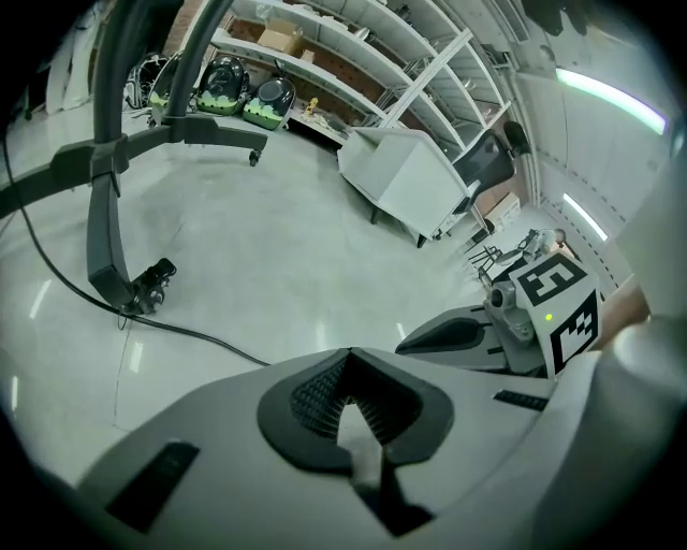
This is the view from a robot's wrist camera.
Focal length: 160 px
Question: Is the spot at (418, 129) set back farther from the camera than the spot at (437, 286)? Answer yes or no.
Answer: yes

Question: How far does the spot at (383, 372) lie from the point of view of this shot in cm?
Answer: 7.2

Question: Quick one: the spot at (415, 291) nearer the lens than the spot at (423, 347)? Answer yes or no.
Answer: no

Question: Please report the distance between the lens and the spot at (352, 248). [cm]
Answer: 49.4

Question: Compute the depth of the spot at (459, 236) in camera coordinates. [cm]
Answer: 305.7

